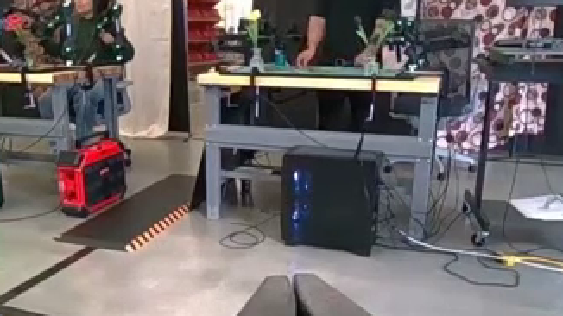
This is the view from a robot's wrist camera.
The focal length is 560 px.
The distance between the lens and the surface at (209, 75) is 292.0 cm.
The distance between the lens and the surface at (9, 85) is 330.1 cm.
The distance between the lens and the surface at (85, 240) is 279.0 cm.
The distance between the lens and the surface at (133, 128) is 488.1 cm.
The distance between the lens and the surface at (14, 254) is 260.6 cm.
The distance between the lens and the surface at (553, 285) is 249.3 cm.
